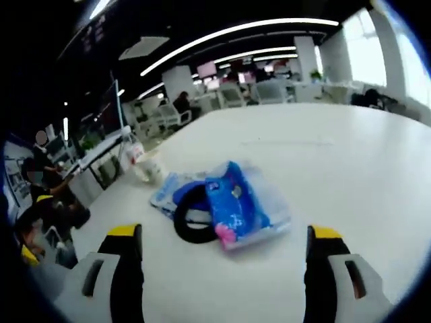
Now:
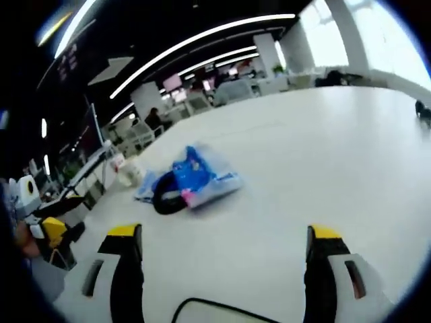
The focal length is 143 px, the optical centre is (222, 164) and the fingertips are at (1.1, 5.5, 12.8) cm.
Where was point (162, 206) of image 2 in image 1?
[184, 227]
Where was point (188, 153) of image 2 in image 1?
[228, 170]
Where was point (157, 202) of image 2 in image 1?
[179, 220]
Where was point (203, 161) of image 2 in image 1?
[250, 191]
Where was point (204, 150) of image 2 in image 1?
[250, 173]
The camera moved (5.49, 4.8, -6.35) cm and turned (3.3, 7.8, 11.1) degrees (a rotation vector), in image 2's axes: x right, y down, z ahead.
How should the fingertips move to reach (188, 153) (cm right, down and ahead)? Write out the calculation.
Same point in image 1: (228, 170)
Lens distortion: small
With the camera's turn undone = (228, 170) rotated by (-3.3, -7.8, -11.1) degrees = (210, 179)
Disparity in y = 179 − 153 = 26 px
Pixels from centre = 179 − 164 = 15 px
Depth = (focal length × move down − pixels from centre × move ahead) ÷ disparity = (143 × 4.8 − 15 × (-6.35)) ÷ 26 = (686.4 − (-95.25)) ÷ 26 = 781.65 ÷ 26 = 30.1 cm
Right of the camera ≈ -7.3 cm
Down from the camera ≈ -2.2 cm
Offset = (right, down, depth) − fingertips = (-7.3, -2.2, 30.1) − (1.1, 5.5, 12.8) = (-8.4, -7.7, 17.3) cm
Between the fingers? no
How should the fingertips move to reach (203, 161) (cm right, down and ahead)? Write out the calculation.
Same point in image 1: (250, 191)
Lens distortion: small
With the camera's turn undone = (250, 191) rotated by (-3.3, -7.8, -11.1) degrees = (236, 195)
Disparity in y = 195 − 161 = 34 px
Pixels from centre = 195 − 164 = 31 px
Depth = (focal length × move down − pixels from centre × move ahead) ÷ disparity = (143 × 4.8 − 31 × (-6.35)) ÷ 34 = (686.4 − (-196.85)) ÷ 34 = 883.25 ÷ 34 = 26.0 cm
Right of the camera ≈ -3.4 cm
Down from the camera ≈ -0.4 cm
Offset = (right, down, depth) − fingertips = (-3.4, -0.4, 26.0) − (1.1, 5.5, 12.8) = (-4.5, -5.9, 13.2) cm
Between the fingers? no
